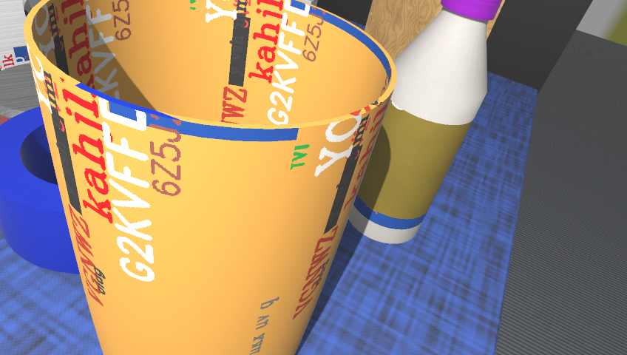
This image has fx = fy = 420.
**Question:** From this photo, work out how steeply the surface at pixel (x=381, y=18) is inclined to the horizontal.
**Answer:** 90 degrees

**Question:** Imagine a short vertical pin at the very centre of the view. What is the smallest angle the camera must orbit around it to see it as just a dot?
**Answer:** 53 degrees

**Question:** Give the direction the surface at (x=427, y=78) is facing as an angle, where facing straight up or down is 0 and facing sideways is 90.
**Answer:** 65 degrees

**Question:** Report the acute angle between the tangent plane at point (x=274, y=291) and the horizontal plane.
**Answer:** 89 degrees

